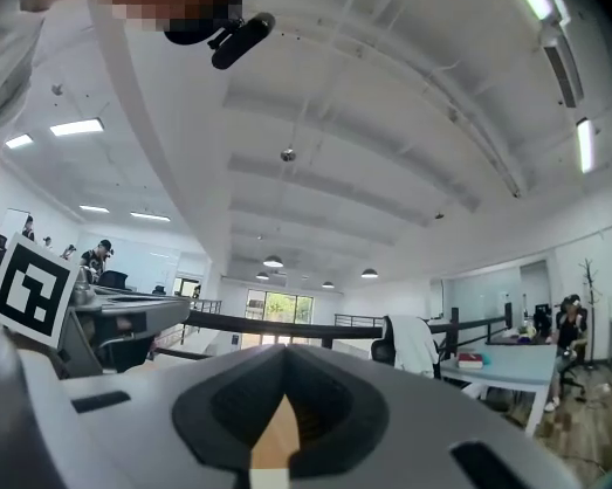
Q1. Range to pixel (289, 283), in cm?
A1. 631.2

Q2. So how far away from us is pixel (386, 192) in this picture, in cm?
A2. 365.6

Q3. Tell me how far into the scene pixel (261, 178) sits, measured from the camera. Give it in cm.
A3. 347.5

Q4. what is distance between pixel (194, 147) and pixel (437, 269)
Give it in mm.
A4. 5305

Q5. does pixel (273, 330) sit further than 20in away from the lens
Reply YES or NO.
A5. YES.

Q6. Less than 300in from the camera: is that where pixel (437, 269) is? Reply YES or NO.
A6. YES.

